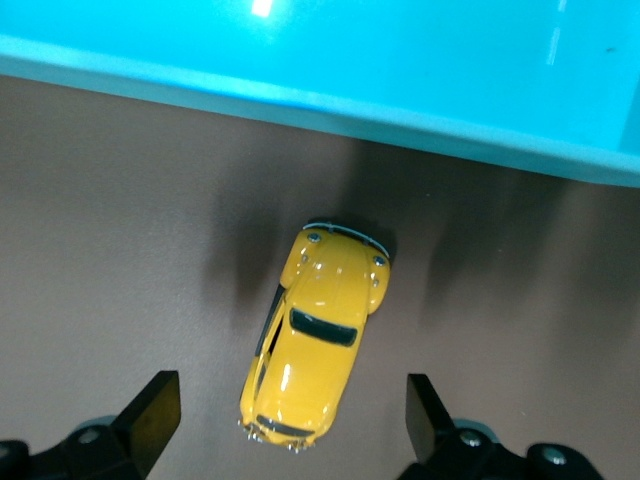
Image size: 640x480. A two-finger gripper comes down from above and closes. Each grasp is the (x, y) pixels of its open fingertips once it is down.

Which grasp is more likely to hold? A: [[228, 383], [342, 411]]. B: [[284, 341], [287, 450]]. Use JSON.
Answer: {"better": "A", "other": "finger_hits_object"}

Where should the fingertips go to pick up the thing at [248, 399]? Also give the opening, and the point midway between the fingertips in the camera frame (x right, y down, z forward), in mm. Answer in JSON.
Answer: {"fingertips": [[251, 304], [372, 348]], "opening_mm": 64, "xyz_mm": [-5, 42, 190]}

